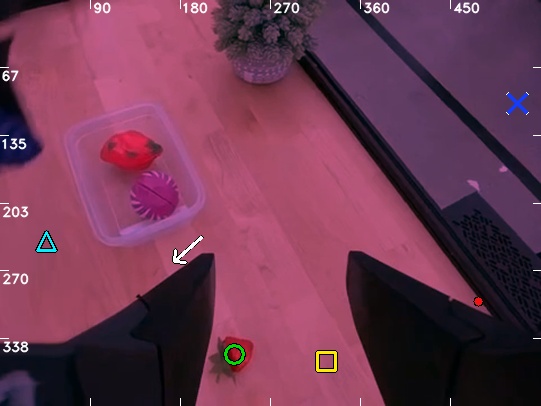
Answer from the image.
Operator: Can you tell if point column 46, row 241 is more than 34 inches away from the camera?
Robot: No
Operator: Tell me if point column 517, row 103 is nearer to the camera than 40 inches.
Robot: No
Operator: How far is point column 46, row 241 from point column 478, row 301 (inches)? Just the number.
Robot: 19.0
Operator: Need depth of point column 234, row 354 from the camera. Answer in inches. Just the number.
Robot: 13.2
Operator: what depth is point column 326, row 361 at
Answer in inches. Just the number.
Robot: 14.3
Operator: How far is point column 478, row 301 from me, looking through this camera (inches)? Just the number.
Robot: 16.1
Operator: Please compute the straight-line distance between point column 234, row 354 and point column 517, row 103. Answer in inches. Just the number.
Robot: 78.3
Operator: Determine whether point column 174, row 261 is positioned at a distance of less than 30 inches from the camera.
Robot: Yes
